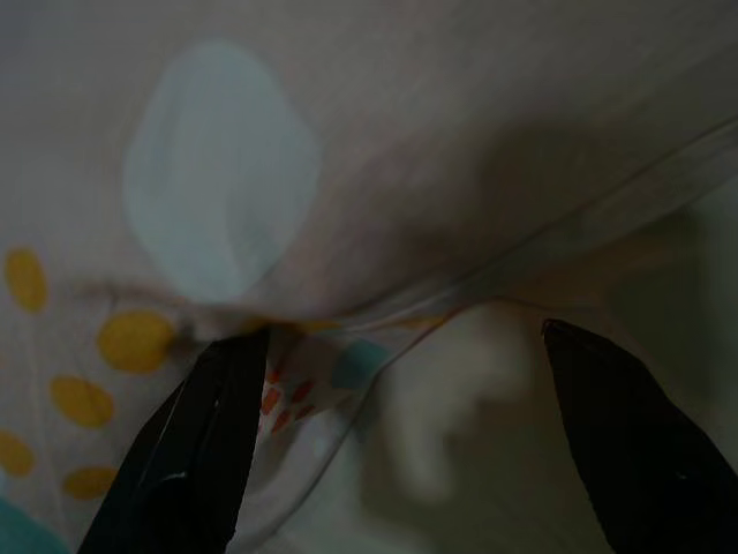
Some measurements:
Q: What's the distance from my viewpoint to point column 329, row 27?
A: 72 mm
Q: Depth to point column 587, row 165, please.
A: 74 mm
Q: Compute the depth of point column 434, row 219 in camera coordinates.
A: 76 mm
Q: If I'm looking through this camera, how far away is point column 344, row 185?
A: 76 mm
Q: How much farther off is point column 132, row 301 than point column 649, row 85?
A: 23 mm
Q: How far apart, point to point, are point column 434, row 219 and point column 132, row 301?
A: 60 mm
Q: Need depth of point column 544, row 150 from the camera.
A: 73 mm
